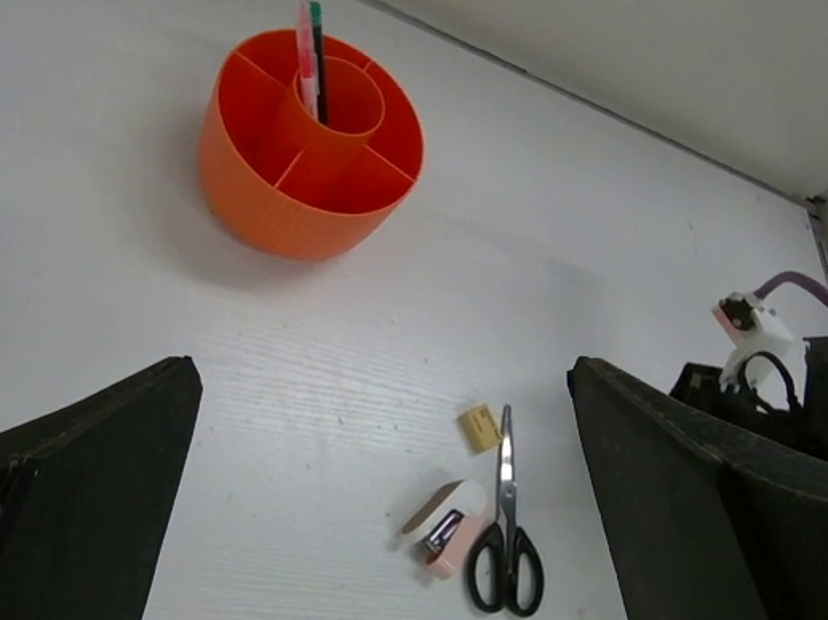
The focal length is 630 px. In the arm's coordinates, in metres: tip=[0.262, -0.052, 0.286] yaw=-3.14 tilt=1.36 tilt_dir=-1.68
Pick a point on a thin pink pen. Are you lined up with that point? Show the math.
Thin pink pen: pixel (304, 53)
Spot straight below the gripper: (191, 509)
Gap right in the picture: about 0.009 m
Gap up in the picture: about 0.250 m
Picture right, in the arm's axes = (cos(yaw), sin(yaw)) = (cos(-3.14), sin(-3.14)) = (-1.000, -0.002)
Picture up, in the arm's axes = (-sin(yaw), cos(yaw)) = (0.002, -1.000)
Move = gap right * picture right + gap up * picture up = 0.009 * (-1.000, -0.002) + 0.250 * (0.002, -1.000) = (-0.008, -0.250) m
Goal = tip + move = (0.262, -0.052) + (-0.008, -0.250) = (0.254, -0.302) m
Distance to move = sqrt((-0.008)^2 + (-0.250)^2) = 0.250 m
Lined up (within 0.02 m)? 0.250 >= 0.02, so no
